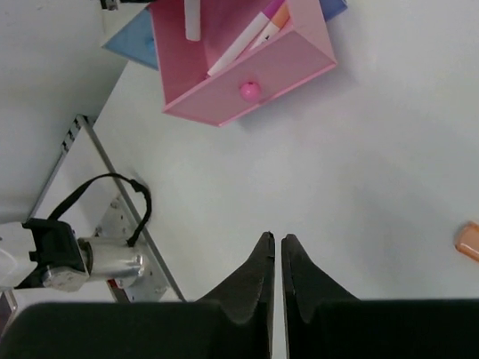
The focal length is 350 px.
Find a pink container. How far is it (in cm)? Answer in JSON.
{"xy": [297, 55], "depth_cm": 27.9}
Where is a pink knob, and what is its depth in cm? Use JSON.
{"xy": [249, 89], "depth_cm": 30.5}
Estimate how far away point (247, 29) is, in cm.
34.7
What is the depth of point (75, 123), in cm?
71.9
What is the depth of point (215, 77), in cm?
28.7
